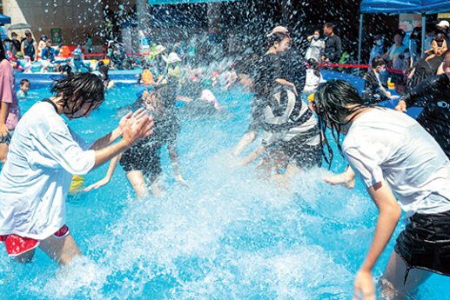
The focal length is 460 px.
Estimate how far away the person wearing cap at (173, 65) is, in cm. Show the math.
Edge pixels: (172, 51), (173, 77)
Physical size ~ 35.5 cm
Apparent size = sqrt((173 - 172)**2 + (77 - 51)**2) = 26 px
Depth = focal length * physical size / apparent size = 460 * 35.5 / 26 = 628.1 cm
